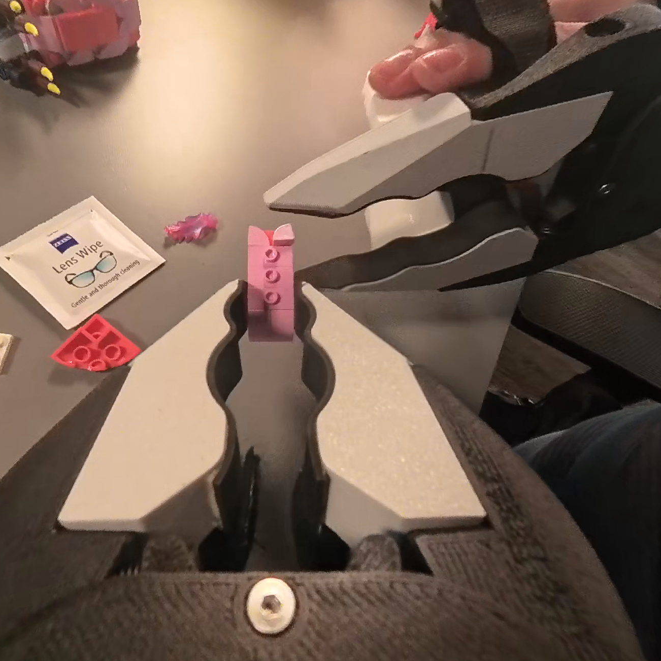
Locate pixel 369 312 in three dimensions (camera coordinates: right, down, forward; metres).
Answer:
(0.018, -0.010, 0.222)

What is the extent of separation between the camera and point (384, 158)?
12.6cm

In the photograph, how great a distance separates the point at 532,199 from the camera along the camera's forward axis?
0.173 m

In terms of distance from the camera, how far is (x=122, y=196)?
7.64 inches

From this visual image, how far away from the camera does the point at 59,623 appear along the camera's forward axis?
1.75 inches

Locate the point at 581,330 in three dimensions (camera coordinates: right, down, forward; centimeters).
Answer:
(20.9, -0.1, 38.5)

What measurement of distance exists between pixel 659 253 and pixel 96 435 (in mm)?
2042

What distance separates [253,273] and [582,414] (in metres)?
0.323

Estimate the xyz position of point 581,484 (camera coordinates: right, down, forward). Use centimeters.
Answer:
(12.3, 7.7, 22.7)

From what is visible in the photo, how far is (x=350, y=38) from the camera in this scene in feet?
1.089

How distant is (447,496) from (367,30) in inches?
15.44

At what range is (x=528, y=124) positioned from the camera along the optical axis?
12.7 centimetres

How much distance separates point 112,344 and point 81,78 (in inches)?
6.72

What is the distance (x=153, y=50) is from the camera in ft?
0.806

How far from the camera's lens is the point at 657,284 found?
1589 millimetres

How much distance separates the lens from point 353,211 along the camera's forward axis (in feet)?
0.440
